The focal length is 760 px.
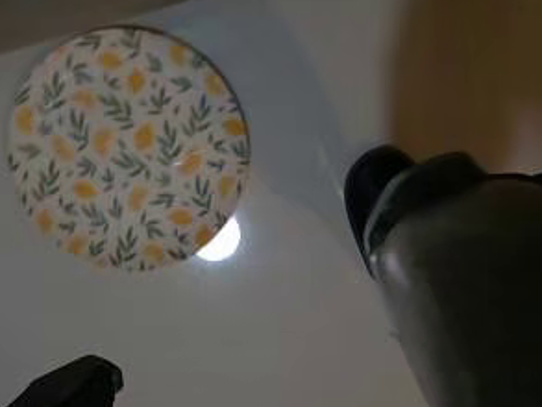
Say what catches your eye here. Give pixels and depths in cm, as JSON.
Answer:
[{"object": "floor", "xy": [246, 394], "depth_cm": 66.1}]

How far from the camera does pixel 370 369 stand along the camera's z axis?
0.657 m

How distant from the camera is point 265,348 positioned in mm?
653

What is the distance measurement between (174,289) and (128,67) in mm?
185

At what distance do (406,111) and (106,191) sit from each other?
0.252 metres

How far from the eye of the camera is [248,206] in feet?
2.062

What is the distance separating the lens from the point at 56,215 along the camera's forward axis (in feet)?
2.070

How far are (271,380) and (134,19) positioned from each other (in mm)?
320

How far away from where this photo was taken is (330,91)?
609 mm

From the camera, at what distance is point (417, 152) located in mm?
614

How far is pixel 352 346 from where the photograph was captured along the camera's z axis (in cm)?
65.3

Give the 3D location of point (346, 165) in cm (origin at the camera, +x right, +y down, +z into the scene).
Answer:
(6.2, -3.0, 62.1)

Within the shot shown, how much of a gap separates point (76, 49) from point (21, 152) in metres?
0.095

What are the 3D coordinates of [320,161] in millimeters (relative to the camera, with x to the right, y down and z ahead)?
(41, -33, 621)

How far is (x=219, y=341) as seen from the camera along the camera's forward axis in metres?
0.652
